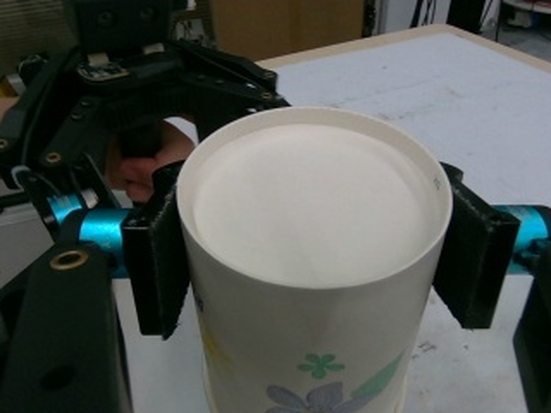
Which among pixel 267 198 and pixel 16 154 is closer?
pixel 267 198

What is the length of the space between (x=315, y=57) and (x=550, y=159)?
33.4 centimetres

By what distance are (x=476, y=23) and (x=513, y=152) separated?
117.0cm

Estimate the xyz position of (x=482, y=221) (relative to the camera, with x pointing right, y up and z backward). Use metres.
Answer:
(0.041, -0.003, -0.074)

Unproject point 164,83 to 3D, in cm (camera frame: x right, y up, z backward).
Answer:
(-5.4, 6.0, -18.3)

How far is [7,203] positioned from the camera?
4.168ft

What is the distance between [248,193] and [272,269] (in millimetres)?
19

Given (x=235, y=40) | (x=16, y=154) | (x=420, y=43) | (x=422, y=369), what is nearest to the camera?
(x=16, y=154)

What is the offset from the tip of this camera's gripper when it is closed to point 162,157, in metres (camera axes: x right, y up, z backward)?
(-0.073, 0.034, -0.101)

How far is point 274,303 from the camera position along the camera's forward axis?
66 mm

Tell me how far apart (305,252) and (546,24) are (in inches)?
121.91

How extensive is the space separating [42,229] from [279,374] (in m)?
1.366

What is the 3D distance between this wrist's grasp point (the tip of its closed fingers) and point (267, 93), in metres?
0.095

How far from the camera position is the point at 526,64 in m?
0.464

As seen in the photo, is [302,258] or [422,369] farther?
[422,369]

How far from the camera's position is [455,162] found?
1.072 feet

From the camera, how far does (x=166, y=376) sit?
204mm

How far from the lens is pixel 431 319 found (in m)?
0.217

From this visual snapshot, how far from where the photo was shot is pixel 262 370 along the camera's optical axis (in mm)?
81

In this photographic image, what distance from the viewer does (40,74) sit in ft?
0.545

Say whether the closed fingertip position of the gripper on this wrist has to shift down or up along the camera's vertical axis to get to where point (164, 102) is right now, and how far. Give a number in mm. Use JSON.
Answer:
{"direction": "up", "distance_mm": 58}

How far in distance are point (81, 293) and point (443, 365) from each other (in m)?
0.195

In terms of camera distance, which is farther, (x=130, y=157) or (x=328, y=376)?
(x=130, y=157)

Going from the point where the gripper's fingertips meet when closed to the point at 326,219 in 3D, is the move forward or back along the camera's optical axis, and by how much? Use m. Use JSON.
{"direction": "back", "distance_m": 0.038}

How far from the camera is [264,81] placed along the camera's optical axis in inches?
7.50

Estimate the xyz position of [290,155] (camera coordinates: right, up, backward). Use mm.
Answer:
(3, 12, -86)

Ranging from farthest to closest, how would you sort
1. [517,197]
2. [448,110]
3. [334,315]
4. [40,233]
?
[40,233] > [448,110] > [517,197] > [334,315]
